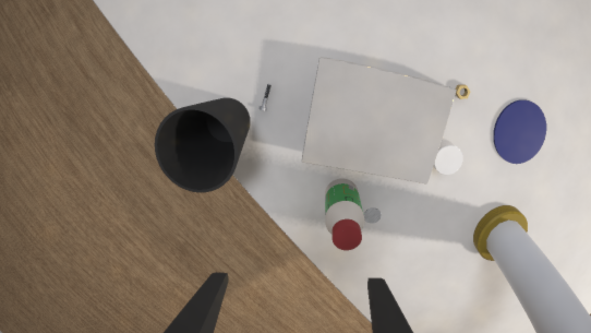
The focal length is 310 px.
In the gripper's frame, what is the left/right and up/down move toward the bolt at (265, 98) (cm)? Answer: left by 5.7; up by 2.9
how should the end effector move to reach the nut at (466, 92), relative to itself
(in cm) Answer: right by 17.6; up by 4.4; forward by 26.1
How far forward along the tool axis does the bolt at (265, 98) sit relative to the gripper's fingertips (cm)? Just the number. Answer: 25.4
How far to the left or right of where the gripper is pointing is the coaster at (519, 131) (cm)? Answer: right by 26.5
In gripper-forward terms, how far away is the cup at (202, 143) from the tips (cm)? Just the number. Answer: 22.9
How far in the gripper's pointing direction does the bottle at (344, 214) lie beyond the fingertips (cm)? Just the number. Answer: 18.5
